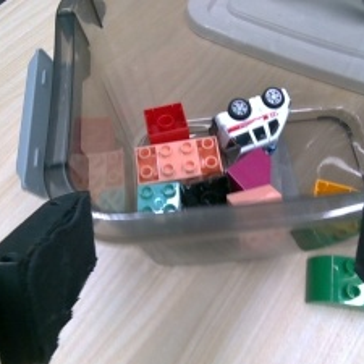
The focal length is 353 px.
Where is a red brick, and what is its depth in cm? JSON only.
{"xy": [167, 122], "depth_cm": 28.4}
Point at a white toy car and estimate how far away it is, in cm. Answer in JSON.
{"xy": [253, 117], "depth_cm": 25.9}
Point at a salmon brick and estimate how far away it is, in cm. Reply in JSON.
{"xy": [177, 157], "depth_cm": 26.7}
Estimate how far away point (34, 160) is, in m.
0.173
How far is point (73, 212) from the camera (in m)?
0.087
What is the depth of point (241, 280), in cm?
25.2
